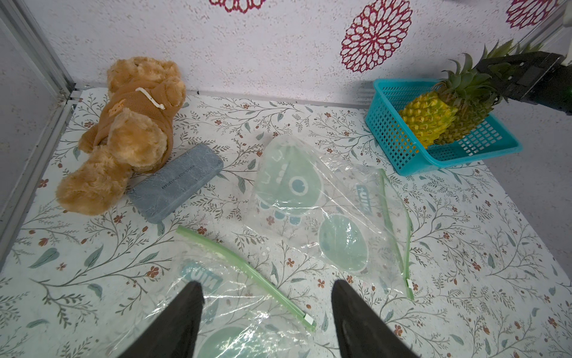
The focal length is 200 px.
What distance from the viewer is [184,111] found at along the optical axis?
48.4 centimetres

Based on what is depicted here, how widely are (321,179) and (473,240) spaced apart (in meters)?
0.38

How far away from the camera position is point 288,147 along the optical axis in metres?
0.49

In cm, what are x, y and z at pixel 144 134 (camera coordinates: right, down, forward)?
(-15.5, -4.8, 24.4)

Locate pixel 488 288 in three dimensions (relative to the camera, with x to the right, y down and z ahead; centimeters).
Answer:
(44.8, 21.3, 41.2)

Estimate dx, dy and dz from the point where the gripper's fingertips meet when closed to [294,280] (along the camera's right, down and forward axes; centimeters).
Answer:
(3.9, 11.7, 25.3)

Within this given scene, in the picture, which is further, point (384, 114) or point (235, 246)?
point (384, 114)

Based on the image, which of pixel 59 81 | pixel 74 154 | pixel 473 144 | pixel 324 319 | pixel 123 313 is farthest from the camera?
pixel 473 144

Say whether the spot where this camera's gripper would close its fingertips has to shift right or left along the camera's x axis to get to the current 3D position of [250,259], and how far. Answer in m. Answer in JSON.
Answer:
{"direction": "left", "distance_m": 0.038}

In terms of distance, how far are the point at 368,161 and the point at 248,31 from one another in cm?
41.2

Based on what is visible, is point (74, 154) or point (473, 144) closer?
point (74, 154)

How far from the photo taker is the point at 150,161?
26.8 cm

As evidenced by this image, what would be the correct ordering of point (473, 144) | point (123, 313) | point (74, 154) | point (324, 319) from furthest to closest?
point (473, 144)
point (74, 154)
point (324, 319)
point (123, 313)

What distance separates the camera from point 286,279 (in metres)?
0.35

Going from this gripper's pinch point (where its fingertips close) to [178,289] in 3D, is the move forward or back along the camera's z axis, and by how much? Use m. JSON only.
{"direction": "forward", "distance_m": 0.213}

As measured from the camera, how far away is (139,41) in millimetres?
440

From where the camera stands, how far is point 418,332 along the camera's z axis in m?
0.34

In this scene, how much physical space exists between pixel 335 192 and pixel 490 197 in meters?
0.46

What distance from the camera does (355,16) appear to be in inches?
17.80

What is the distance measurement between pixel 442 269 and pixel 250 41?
0.62 meters

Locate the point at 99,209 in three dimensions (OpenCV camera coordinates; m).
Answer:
(-0.247, 0.043, 0.286)

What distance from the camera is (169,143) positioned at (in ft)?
1.18

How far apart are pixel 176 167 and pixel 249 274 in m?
0.22

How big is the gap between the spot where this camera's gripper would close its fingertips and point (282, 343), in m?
0.27

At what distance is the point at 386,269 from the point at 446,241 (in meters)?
0.18

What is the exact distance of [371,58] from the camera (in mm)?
540

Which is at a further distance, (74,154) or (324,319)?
(74,154)
